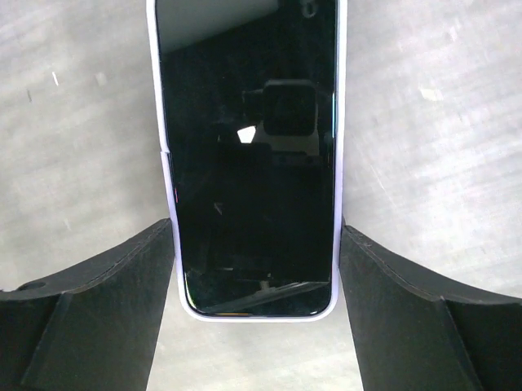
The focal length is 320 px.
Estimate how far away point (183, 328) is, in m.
0.171
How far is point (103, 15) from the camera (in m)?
0.135
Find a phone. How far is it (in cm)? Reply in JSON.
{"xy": [249, 72], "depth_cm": 12.4}
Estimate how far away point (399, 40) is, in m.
0.129
